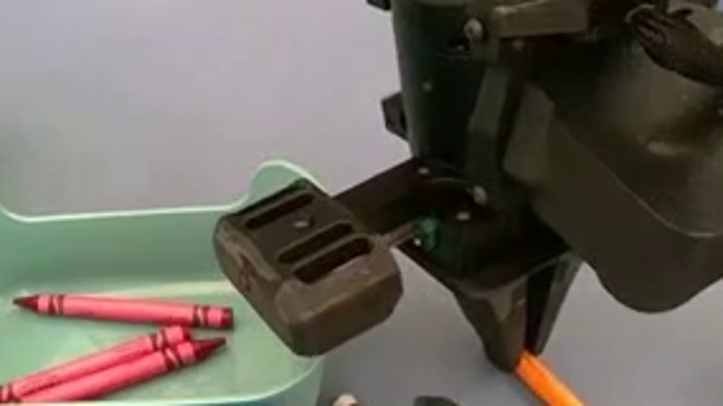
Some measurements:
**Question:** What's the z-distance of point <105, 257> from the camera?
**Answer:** Approx. 31.8 centimetres

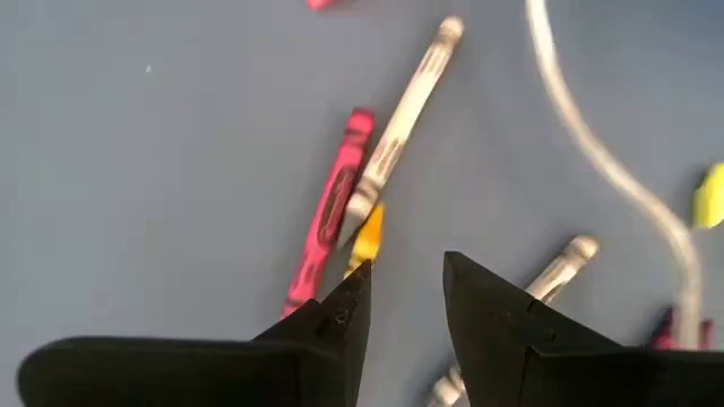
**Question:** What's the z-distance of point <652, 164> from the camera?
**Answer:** Approx. 14.2 centimetres

